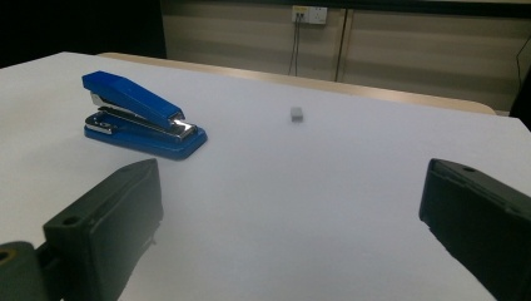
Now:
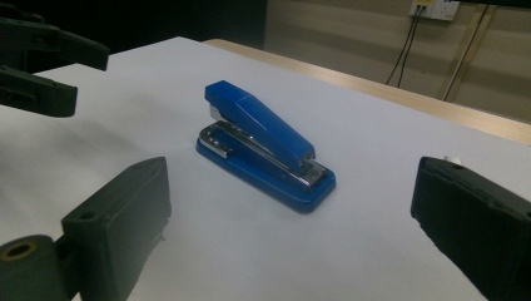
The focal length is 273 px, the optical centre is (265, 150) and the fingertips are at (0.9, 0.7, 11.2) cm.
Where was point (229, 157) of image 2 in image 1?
[115, 133]
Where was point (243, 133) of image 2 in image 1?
[122, 110]
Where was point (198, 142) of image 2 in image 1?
[85, 128]
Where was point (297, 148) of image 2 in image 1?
[166, 111]
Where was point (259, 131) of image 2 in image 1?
[134, 103]
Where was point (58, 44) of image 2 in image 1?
out of view
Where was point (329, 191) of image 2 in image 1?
[203, 142]
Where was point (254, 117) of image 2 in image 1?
[129, 94]
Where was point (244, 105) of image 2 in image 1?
[119, 87]
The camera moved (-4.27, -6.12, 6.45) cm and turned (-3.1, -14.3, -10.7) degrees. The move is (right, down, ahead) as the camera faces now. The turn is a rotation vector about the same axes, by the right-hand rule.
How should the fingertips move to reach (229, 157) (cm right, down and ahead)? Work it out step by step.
Match in image 1: (115, 133)
Lens distortion: small
Corrected for the turn = (115, 133) rotated by (3.1, 14.3, 10.7) degrees = (200, 101)
Disparity in y = 101 - 157 = -56 px
Pixels from centre = 101 - 150 = -49 px
Depth = (focal length * move down - pixels from centre * move ahead) / disparity = (273 * (-6.12) - (-49) * 6.45) / (-56) = (-1670.76 - (-316.05)) / (-56) = -1354.71 / (-56) = 24.2 cm
Right of the camera = (x - centre x) * depth / focal length = (229 - 265) * 24.2 / 273 = -3.2 cm
Down from the camera = (y - centre y) * depth / focal length = (157 - 150) * 24.2 / 273 = 0.6 cm
From the fingertips = (right, down, depth) - fingertips = (-3.2, 0.6, 24.2) - (0.9, 0.7, 11.2) = (-4.1, -0.1, 13.0) cm
Between the fingers? no
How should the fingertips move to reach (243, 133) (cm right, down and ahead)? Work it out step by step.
Match in image 1: (122, 110)
Lens distortion: small
Corrected for the turn = (122, 110) rotated by (3.1, 14.3, 10.7) degrees = (209, 81)
Disparity in y = 81 - 133 = -52 px
Pixels from centre = 81 - 150 = -69 px
Depth = (focal length * move down - pixels from centre * move ahead) / disparity = (273 * (-6.12) - (-69) * 6.45) / (-52) = (-1670.76 - (-445.05)) / (-52) = -1225.71 / (-52) = 23.6 cm
Right of the camera = (x - centre x) * depth / focal length = (243 - 265) * 23.6 / 273 = -1.9 cm
Down from the camera = (y - centre y) * depth / focal length = (133 - 150) * 23.6 / 273 = -1.5 cm
From the fingertips = (right, down, depth) - fingertips = (-1.9, -1.5, 23.6) - (0.9, 0.7, 11.2) = (-2.8, -2.2, 12.4) cm
Between the fingers? no
